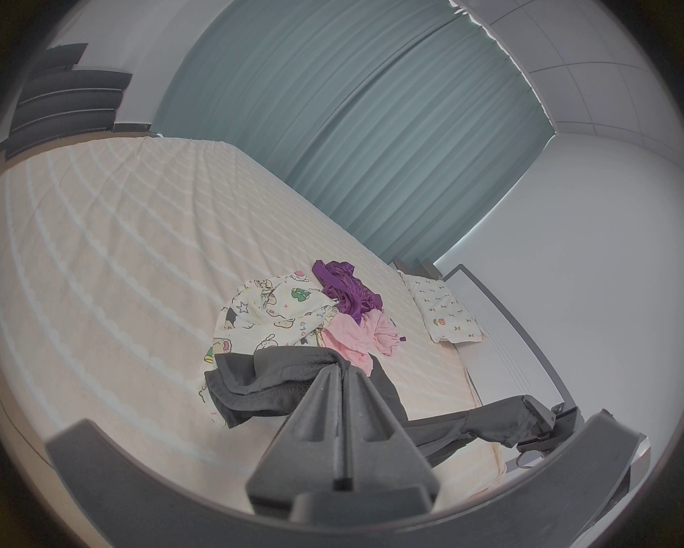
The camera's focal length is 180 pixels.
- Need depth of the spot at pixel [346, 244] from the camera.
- 42.6 inches
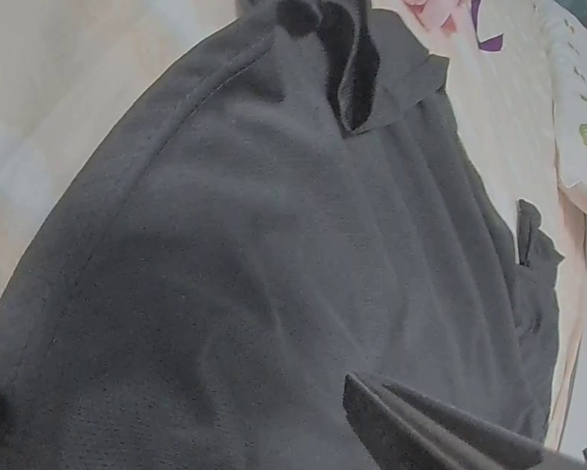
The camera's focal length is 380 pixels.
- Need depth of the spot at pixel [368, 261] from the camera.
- 6.9 inches
